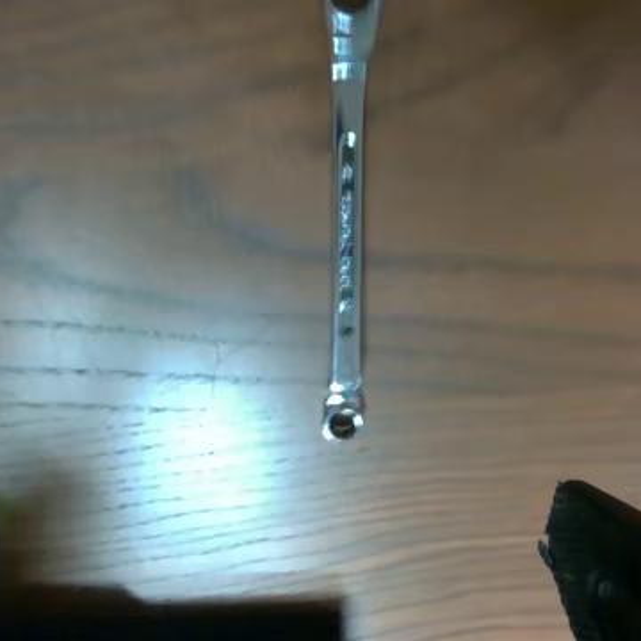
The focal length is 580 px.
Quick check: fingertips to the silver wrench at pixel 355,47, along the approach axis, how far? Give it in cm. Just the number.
13

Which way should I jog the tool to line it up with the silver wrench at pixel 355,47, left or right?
right

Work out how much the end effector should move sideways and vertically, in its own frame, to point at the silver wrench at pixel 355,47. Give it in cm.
3 to the right, 7 up

